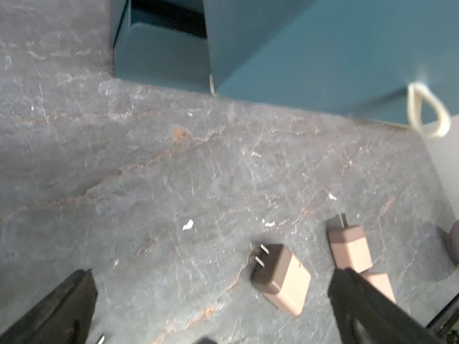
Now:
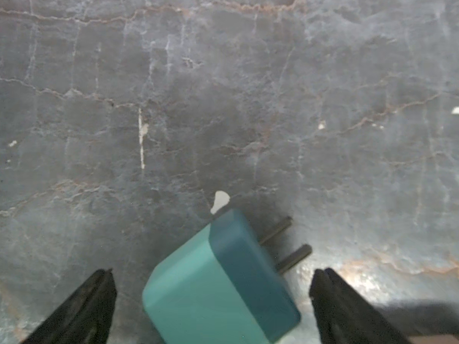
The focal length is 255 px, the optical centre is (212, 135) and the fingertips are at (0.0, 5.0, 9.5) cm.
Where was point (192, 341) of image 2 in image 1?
out of view
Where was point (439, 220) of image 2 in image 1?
[190, 290]
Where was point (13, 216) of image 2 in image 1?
out of view
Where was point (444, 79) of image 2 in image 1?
[175, 213]
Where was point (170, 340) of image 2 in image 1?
out of view
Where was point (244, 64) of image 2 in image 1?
[57, 240]
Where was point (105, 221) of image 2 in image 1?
out of view
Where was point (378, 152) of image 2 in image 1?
[151, 265]
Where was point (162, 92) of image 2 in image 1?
out of view
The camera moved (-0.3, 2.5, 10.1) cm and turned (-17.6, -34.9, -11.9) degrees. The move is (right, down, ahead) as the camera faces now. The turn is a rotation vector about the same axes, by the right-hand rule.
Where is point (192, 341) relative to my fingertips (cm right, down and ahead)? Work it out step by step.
In image 1: out of view, so can't triangulate
Depth ~ 9.3 cm
Right of the camera ~ -0.7 cm
Down from the camera ~ 7.0 cm
From the fingertips = (right, down, depth) - fingertips = (-0.7, 7.0, 9.3) - (0.0, 5.0, 9.5) = (-0.7, 2.0, -0.2) cm
Between the fingers? maybe
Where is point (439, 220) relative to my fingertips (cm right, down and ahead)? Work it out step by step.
In image 1: (190, 290)
Lens distortion: small
Without the rotation = (190, 290) rotated by (17.6, 34.9, 11.9) degrees = (326, 215)
Parallax in x = 326 - 439 = -113 px
Pixels from centre = 326 - 212 = 114 px
Depth = (focal length * move right - pixels from centre * move ahead) / parallax = (255 * (-0.3) - 114 * 10.1) / (-113) = (-76.5 - 1151.4) / (-113) = -1227.9 / (-113) = 10.9 cm
Right of the camera ~ 9.7 cm
Down from the camera ~ 3.4 cm
From the fingertips = (right, down, depth) - fingertips = (9.7, 3.4, 10.9) - (0.0, 5.0, 9.5) = (9.7, -1.6, 1.4) cm
Between the fingers? no
